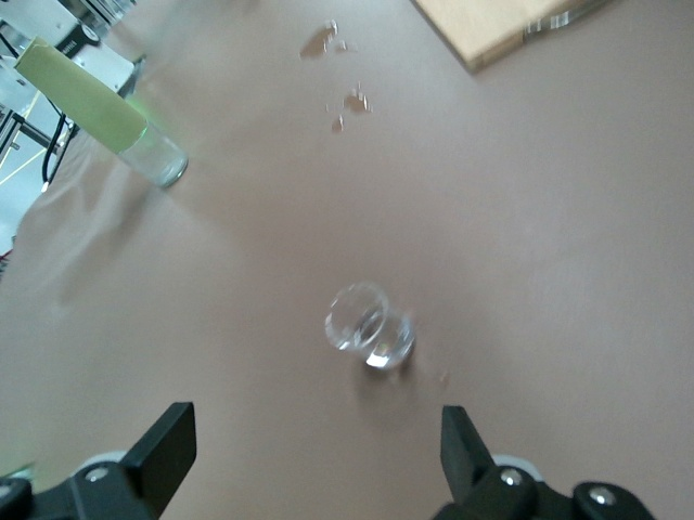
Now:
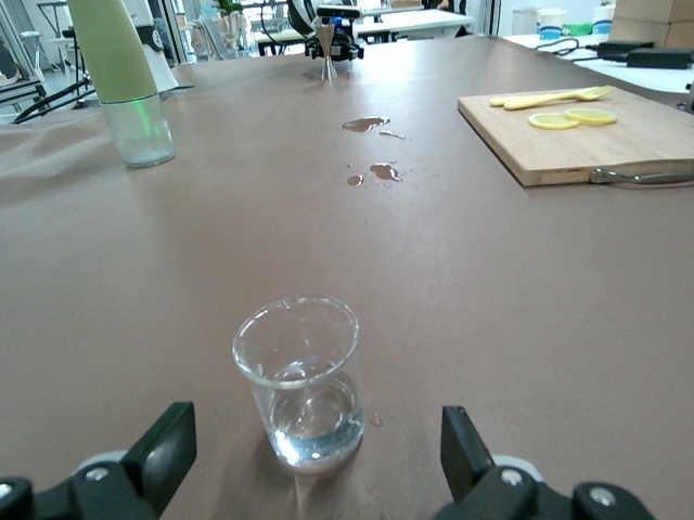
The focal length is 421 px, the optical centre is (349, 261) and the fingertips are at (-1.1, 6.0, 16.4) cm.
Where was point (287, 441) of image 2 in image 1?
[377, 357]
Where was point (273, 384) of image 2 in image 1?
[362, 345]
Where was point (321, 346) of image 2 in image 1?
[370, 302]
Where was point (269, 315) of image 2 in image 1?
[338, 304]
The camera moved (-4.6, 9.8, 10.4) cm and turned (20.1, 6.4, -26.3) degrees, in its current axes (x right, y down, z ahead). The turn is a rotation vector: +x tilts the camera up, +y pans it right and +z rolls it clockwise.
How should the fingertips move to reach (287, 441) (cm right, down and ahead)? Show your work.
Match in image 1: (377, 357)
Lens distortion: small
Without the rotation = (377, 357) rotated by (-20.1, -6.4, 26.3) degrees = (241, 521)
Disparity in y = 521 - 441 = 80 px
Pixels from centre = 521 - 261 = 260 px
Depth = (focal length * move down - pixels from centre * move ahead) / disparity = (421 * 9.8 - 260 * 10.4) / 80 = (4125.8 - 2704) / 80 = 1421.8 / 80 = 17.8 cm
Right of the camera = (x - centre x) * depth / focal length = (287 - 349) * 17.8 / 421 = -2.6 cm
Down from the camera = (y - centre y) * depth / focal length = (441 - 261) * 17.8 / 421 = 7.6 cm
From the fingertips = (right, down, depth) - fingertips = (-2.6, 7.6, 17.8) - (-1.1, 6.0, 16.4) = (-1.5, 1.6, 1.4) cm
Between the fingers? no
